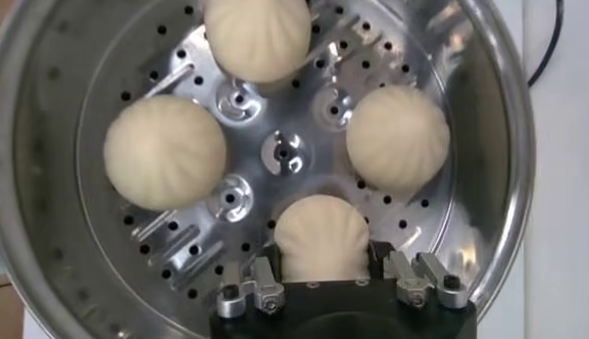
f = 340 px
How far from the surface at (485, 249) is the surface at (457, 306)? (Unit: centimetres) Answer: 9.3 cm.
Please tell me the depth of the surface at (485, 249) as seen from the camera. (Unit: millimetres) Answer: 213 mm.
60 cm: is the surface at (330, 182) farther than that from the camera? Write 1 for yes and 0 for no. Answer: 0
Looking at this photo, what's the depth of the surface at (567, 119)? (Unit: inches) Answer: 17.0 in.
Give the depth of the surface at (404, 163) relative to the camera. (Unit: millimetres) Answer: 220 mm.
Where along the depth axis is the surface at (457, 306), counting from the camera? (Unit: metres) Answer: 0.139 m.
